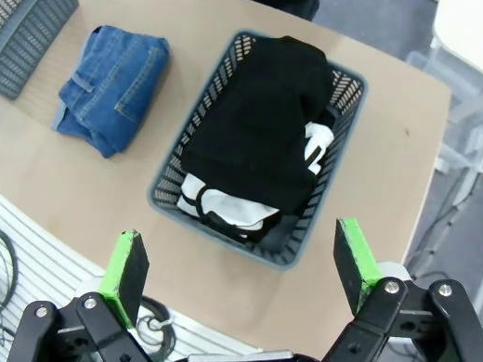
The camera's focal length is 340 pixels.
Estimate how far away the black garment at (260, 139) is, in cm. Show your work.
Physical size ≈ 21.8 cm
Edges: (237, 196), (300, 41)
Size in pixels = √((300 − 237)² + (196 − 41)²) = 167 px
Distance from the camera = focal length × physical size ÷ size in pixels = 340 × 21.8 ÷ 167 = 44.4 cm
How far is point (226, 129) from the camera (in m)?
0.412
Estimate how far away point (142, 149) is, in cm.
58.5
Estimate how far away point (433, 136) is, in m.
0.587
